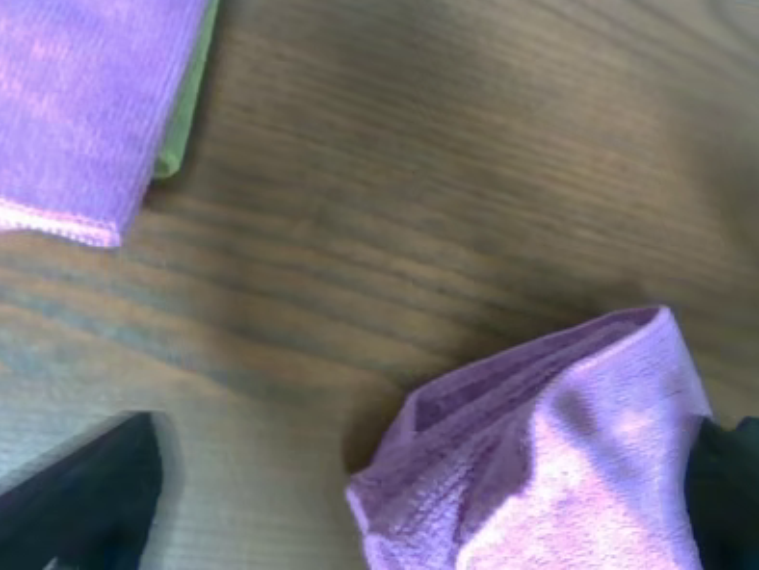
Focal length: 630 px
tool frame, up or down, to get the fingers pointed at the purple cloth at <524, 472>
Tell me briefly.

It's down in the gripper's frame.

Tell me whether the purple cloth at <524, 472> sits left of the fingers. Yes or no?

No

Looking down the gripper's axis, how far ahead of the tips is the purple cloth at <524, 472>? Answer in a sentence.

The gripper's remaining advance to be level with the purple cloth at <524, 472> is 7 centimeters.

